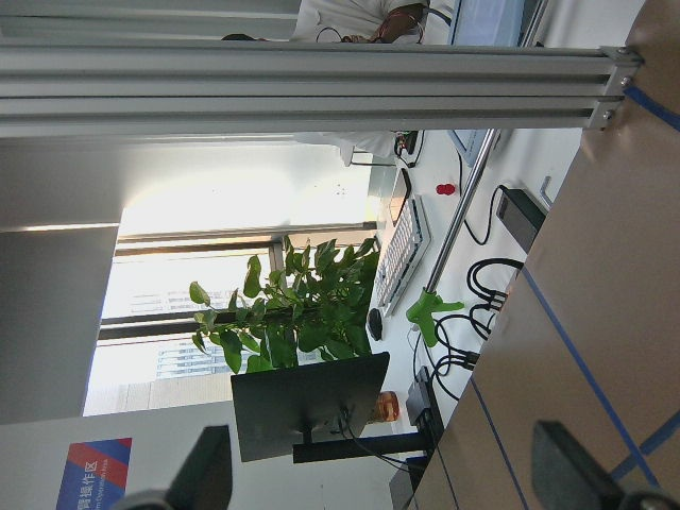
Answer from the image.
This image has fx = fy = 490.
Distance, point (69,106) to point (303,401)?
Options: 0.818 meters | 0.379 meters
0.818 meters
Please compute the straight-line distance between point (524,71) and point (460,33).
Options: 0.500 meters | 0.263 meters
0.500 meters
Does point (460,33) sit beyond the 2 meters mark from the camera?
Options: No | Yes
No
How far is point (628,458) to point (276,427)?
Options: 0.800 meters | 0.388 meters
0.800 meters
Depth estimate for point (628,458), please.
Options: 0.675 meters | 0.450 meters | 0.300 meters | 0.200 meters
0.450 meters
